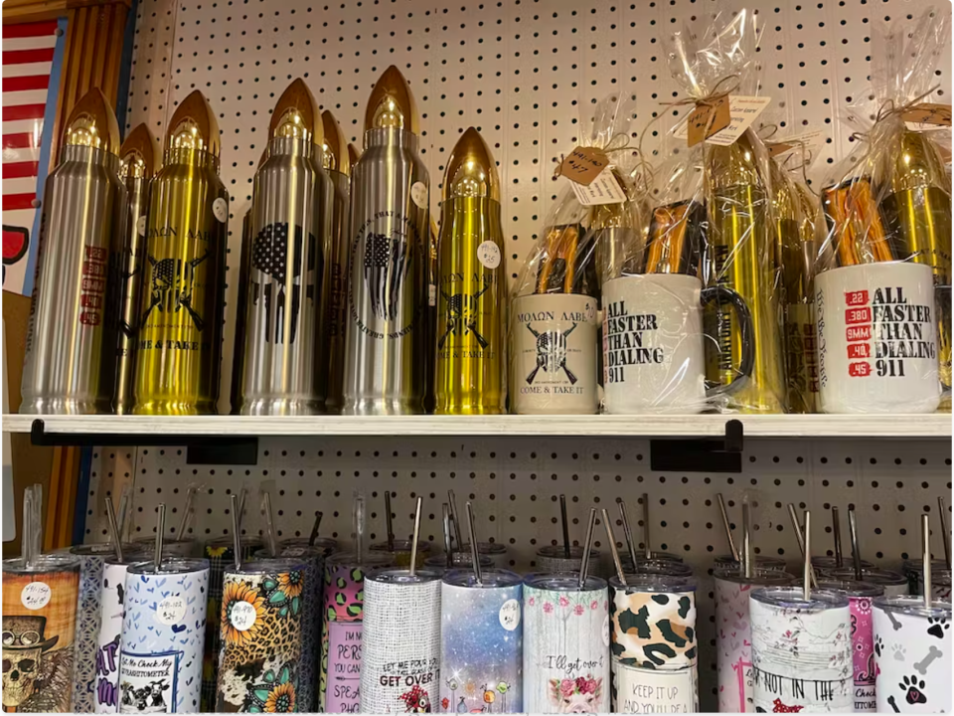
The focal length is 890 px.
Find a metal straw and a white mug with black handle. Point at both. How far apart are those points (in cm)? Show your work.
Metal straw: pixel (926, 558), depth ≈ 58.7 cm
White mug with black handle: pixel (665, 343), depth ≈ 62.5 cm
Offset in the image plane ≈ 21.7 cm
Depth offset = 62.5 - 58.7 = 3.8 cm
Straight-line distance = √(offset in the image plane² + depth offset²) = √(21.7² + 3.8²) = 22.0 cm
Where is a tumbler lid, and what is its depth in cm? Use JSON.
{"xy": [799, 599], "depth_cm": 59.7}
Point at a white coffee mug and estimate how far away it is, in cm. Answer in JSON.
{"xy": [878, 339], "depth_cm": 59.2}
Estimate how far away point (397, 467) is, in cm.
90.0
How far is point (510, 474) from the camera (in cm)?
87.4
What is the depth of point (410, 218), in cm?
72.4
